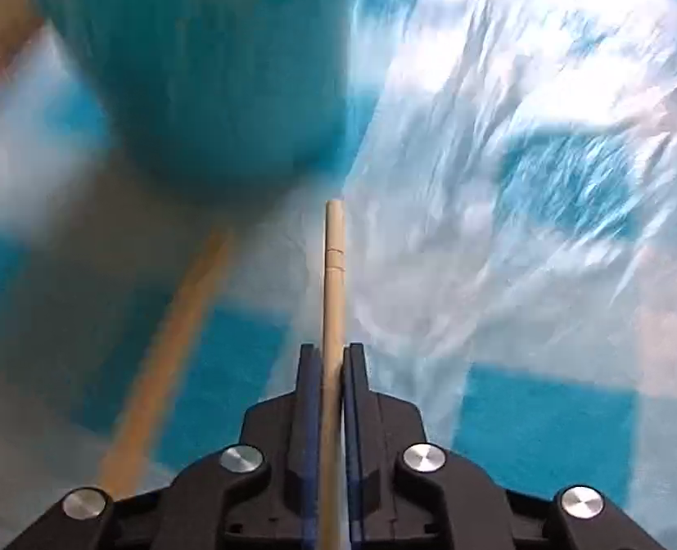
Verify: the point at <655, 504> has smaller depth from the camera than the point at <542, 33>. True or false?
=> true
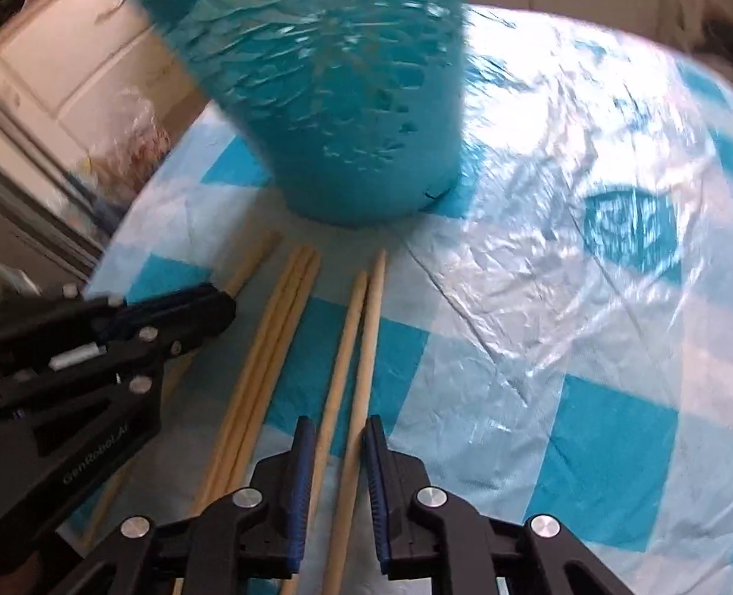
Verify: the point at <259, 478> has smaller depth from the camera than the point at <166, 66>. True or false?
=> true
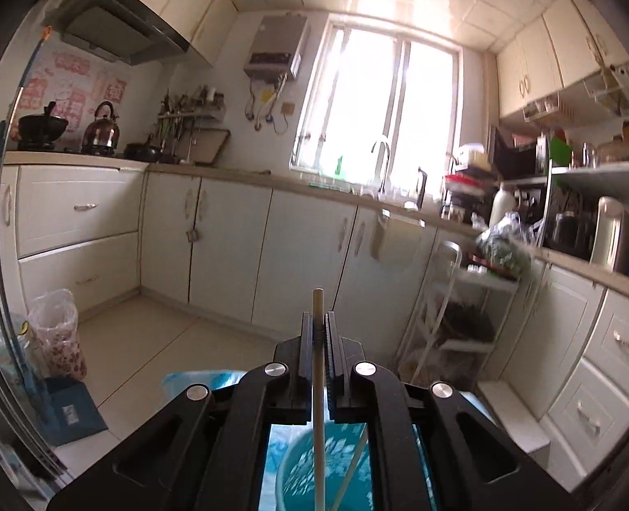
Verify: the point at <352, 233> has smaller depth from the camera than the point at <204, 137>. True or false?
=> true
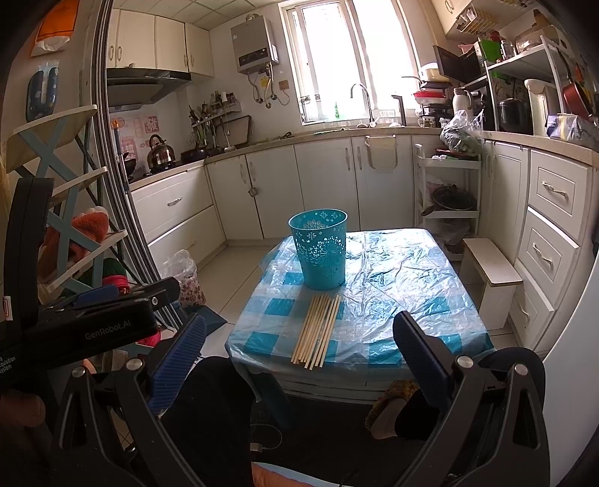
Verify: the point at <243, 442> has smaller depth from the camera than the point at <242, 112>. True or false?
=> true
